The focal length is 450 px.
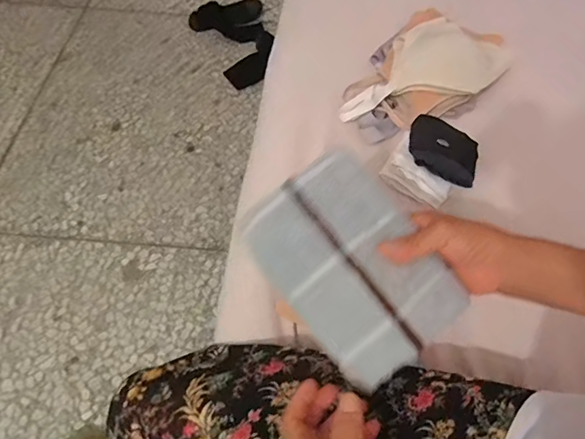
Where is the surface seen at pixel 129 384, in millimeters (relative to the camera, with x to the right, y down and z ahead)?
(-160, 162, 461)

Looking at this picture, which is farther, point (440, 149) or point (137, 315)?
point (137, 315)

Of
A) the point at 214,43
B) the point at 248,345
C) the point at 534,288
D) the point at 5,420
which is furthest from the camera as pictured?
the point at 214,43

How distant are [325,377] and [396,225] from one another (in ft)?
0.559

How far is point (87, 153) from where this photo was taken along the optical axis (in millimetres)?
1291

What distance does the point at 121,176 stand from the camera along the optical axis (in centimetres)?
125.6

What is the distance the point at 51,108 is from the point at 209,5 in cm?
58.7

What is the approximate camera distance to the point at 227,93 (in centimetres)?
139.7

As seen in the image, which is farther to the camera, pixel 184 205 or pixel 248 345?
pixel 184 205

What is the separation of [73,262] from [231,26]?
0.922 m

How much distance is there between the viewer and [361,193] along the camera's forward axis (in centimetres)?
40.9

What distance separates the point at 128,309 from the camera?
1059 mm

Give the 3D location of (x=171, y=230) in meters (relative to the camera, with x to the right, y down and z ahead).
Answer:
(-0.299, 0.028, 1.157)

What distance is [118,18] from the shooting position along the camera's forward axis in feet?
5.308

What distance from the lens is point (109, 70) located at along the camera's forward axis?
1.481m

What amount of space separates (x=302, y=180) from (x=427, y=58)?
1.288ft

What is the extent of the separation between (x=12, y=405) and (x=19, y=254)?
1.172 ft

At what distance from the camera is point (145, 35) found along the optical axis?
155.7 centimetres

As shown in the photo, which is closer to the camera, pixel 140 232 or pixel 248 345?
pixel 248 345

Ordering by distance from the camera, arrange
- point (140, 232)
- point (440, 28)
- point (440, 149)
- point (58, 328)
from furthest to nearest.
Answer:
point (140, 232) > point (58, 328) > point (440, 28) > point (440, 149)

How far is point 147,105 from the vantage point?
1388 mm

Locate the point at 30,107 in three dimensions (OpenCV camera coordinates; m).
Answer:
(-0.771, -0.332, 1.407)

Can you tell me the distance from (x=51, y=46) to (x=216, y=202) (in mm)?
881
